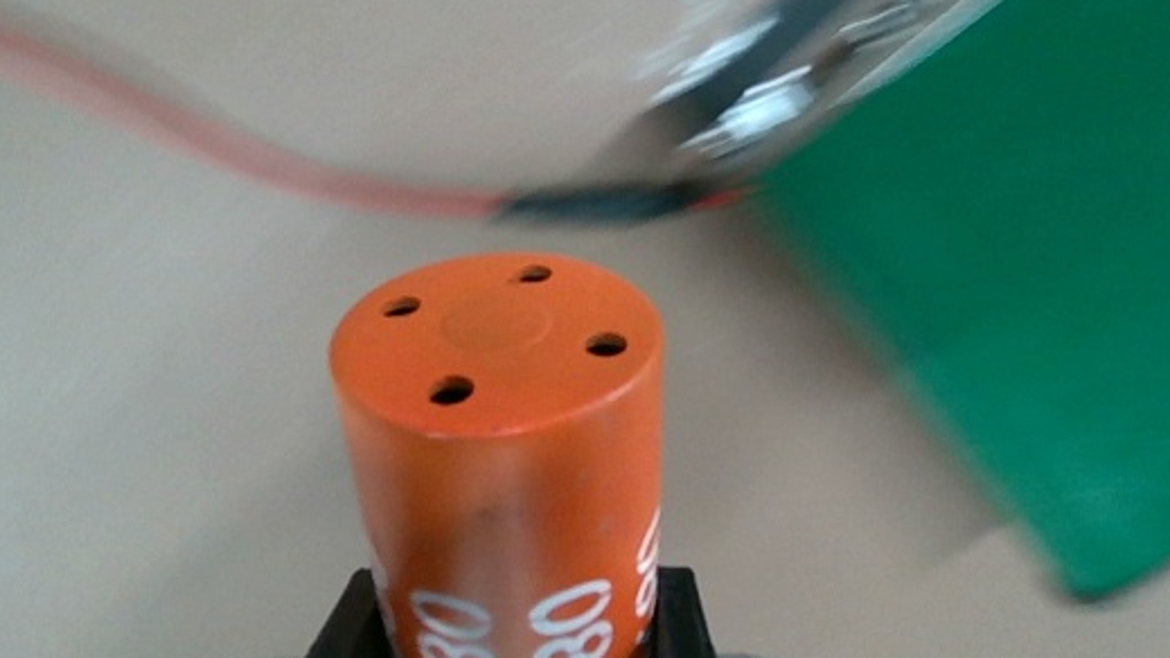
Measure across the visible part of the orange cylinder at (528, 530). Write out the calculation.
True size ~ 4.2 cm
Edges: (368, 530), (657, 530)
Size in pixels = 657 - 368 = 289 px
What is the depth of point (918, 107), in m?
0.19
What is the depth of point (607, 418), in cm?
10.9
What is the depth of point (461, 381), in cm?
11.3
